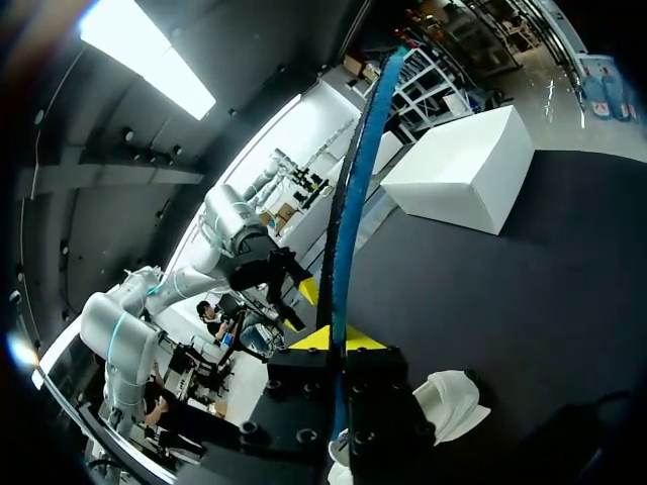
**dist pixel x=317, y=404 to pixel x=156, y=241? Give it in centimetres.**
About 598.1 centimeters.

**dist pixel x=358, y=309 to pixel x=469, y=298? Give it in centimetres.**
About 31.5 centimeters.

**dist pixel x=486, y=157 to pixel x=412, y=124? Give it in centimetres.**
About 477.9 centimeters.

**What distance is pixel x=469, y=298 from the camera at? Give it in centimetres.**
About 32.1 centimeters.

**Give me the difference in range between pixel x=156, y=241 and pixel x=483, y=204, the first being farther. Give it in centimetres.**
About 357.6 centimeters.

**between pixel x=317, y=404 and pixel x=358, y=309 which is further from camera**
Pixel x=358, y=309.

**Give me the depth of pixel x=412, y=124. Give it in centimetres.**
About 400.8 centimeters.

